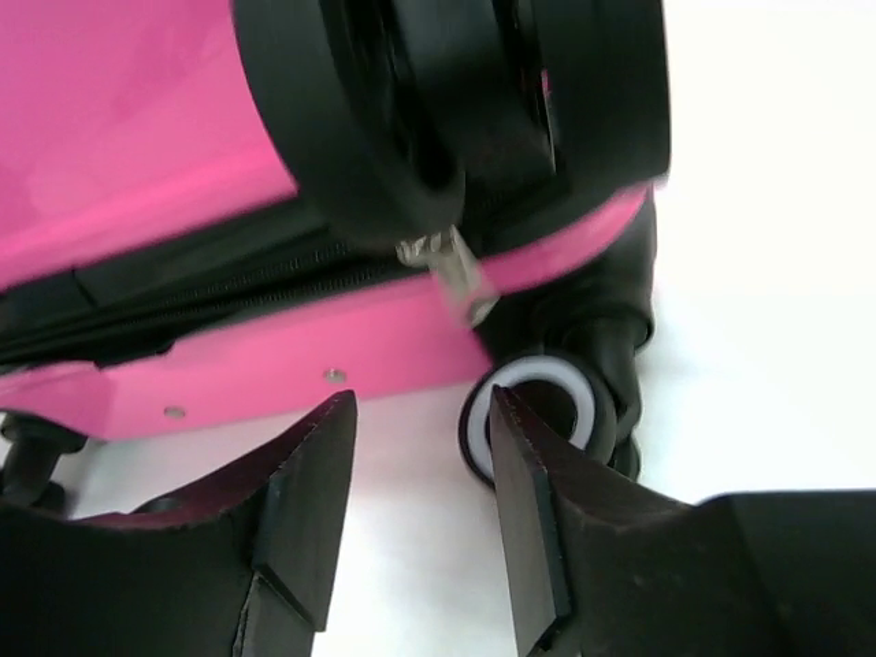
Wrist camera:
Sideways distance, fingertips to the wheel at (561, 389), in inches?

right by 1.7

Looking down the gripper's axis, how far ahead of the tips is the wheel at (561, 389), in inches? Leave out the unit.

0.6

